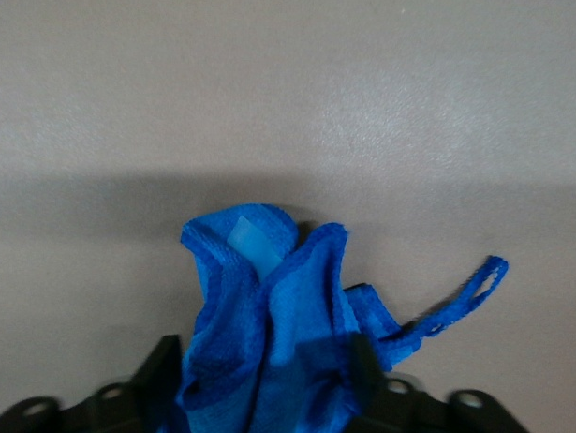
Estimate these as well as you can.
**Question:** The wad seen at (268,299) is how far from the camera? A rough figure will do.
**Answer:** ~0.13 m

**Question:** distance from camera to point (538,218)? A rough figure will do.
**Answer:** ~0.16 m

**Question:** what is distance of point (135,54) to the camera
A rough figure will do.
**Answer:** ~0.15 m

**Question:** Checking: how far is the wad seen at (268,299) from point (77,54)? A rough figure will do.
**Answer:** ~0.13 m

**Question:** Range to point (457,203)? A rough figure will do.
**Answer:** ~0.16 m

